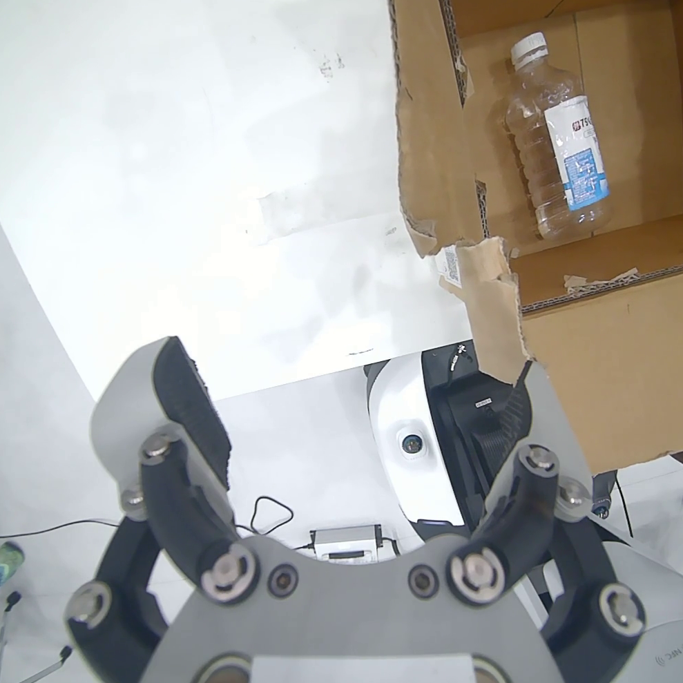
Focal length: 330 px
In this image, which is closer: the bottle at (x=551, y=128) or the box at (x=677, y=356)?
The box
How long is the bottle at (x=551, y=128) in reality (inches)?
~7.9 inches
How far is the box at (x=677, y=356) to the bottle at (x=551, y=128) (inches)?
~8.4 inches
